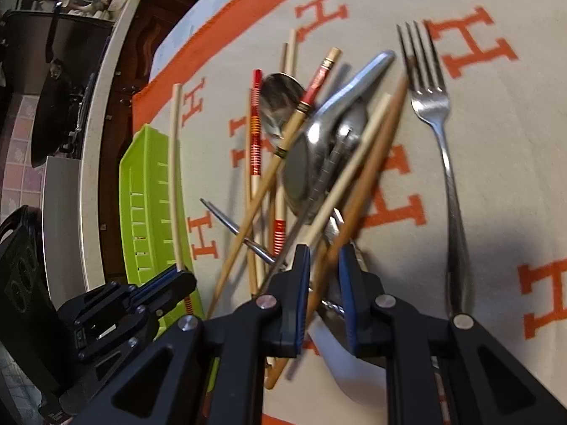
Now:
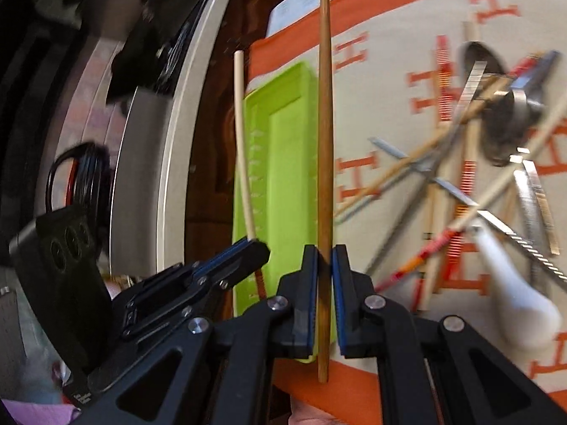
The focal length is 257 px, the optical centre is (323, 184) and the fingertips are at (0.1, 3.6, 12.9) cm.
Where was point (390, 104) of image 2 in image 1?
[218, 157]
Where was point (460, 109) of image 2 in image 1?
[269, 158]
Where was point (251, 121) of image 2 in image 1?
[128, 183]
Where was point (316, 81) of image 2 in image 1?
[169, 138]
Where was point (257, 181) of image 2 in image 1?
[141, 240]
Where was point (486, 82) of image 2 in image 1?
[285, 123]
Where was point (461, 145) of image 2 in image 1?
[273, 201]
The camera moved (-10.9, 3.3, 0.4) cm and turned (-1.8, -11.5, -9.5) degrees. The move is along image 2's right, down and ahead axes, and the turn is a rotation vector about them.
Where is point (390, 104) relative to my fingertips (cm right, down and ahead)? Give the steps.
Match in image 1: (218, 157)
Lens distortion: too large to triangulate
Depth ~ 22.8 cm
Right of the camera ~ 6.3 cm
Down from the camera ~ -7.6 cm
From the fingertips = (right, down, depth) - fingertips = (6.3, -7.6, 22.8) - (0.1, 3.6, 12.9) = (6.2, -11.2, 9.9) cm
Would the fingertips close on that exact spot? no
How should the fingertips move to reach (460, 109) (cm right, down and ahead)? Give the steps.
Match in image 1: (269, 158)
Lens distortion: too large to triangulate
Depth ~ 18.2 cm
Right of the camera ~ 11.2 cm
Down from the camera ~ -6.2 cm
From the fingertips = (right, down, depth) - fingertips = (11.2, -6.2, 18.2) - (0.1, 3.6, 12.9) = (11.1, -9.8, 5.3) cm
Would the fingertips close on that exact spot? no
